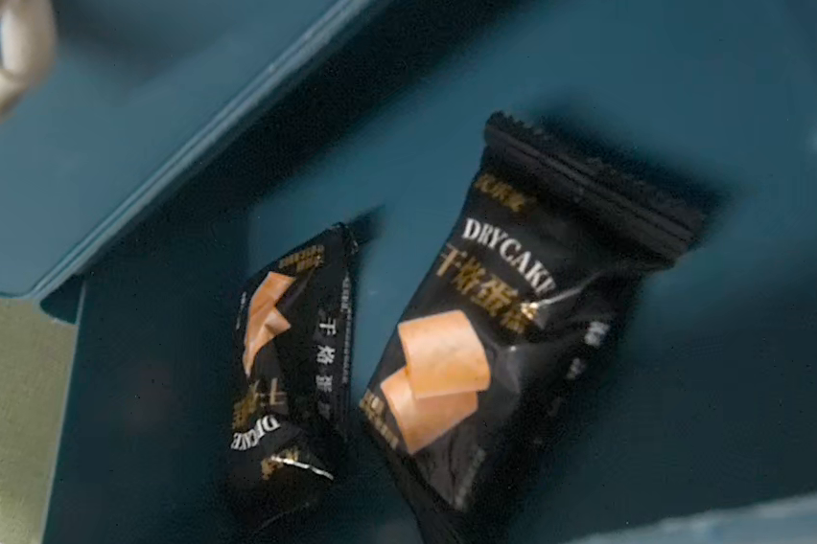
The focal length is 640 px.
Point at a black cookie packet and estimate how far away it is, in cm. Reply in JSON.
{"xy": [560, 236], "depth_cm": 12.5}
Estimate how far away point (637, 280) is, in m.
0.12
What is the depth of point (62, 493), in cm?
16.3
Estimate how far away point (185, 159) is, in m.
0.13
